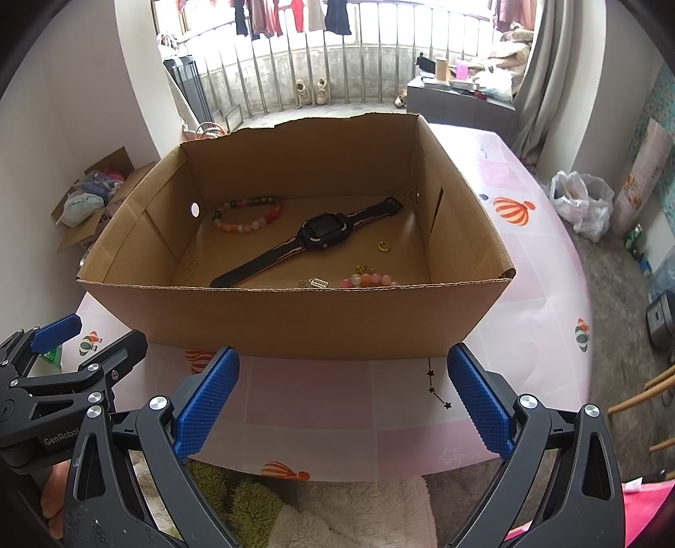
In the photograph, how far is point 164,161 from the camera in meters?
0.234

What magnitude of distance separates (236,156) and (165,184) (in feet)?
0.321

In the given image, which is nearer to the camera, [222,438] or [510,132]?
[222,438]

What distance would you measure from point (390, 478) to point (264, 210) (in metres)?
0.332

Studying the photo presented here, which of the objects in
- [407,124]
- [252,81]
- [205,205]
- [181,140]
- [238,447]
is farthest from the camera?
[252,81]

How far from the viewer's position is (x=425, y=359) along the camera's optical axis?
20.4 centimetres

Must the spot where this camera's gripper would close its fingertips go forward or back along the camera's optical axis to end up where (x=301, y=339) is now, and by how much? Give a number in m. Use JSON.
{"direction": "forward", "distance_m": 0.036}

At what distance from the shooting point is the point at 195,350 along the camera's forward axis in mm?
216

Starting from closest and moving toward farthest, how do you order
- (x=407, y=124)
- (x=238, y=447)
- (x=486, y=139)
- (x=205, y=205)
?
1. (x=238, y=447)
2. (x=407, y=124)
3. (x=205, y=205)
4. (x=486, y=139)

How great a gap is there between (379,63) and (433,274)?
84.31 inches

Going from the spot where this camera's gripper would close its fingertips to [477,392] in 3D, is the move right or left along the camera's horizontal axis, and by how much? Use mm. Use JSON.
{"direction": "right", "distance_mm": 47}

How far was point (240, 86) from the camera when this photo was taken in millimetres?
1533

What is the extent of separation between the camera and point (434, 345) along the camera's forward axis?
0.175 metres

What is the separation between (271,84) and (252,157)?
6.457ft

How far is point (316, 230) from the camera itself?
0.277 metres

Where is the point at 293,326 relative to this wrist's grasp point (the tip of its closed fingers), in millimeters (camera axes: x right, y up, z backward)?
(-31, 7, -18)

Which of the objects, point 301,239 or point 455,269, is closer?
point 455,269

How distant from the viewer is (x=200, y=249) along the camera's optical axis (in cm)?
29.6

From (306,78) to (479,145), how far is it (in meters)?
1.846

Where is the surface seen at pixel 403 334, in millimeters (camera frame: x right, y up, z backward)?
(37, -36, -156)

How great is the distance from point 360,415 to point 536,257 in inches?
11.01

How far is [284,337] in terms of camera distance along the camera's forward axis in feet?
0.533

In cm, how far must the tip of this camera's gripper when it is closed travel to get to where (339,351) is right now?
5.8

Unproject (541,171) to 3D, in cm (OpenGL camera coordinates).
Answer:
(119.7, 64.4, -112.4)

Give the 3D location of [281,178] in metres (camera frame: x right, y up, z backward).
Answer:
(-0.081, 0.127, -0.308)

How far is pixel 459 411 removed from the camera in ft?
0.572

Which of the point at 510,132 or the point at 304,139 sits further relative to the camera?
the point at 510,132
